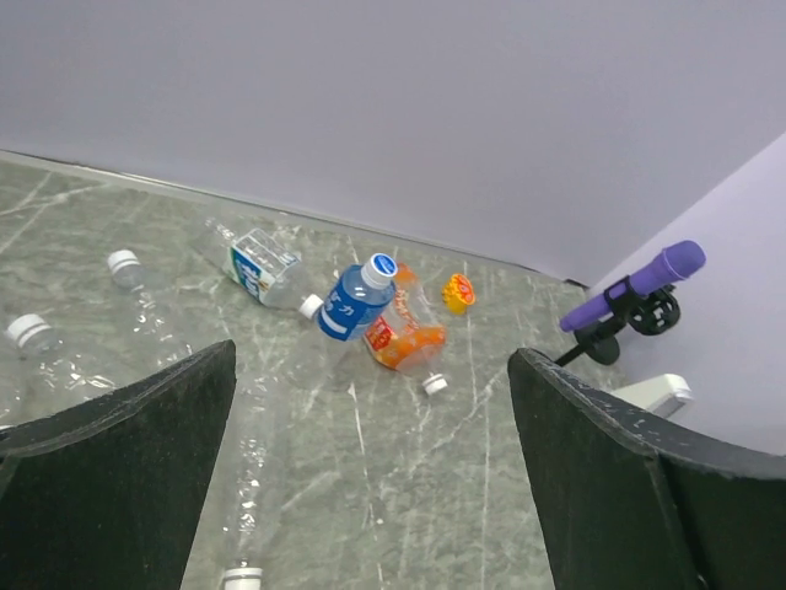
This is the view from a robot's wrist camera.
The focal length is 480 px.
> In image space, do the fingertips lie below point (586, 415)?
No.
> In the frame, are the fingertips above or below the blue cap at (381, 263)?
The fingertips appear below the blue cap at (381, 263) in the frame.
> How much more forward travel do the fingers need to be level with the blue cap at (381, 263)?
About 24.9 centimeters, forward only.
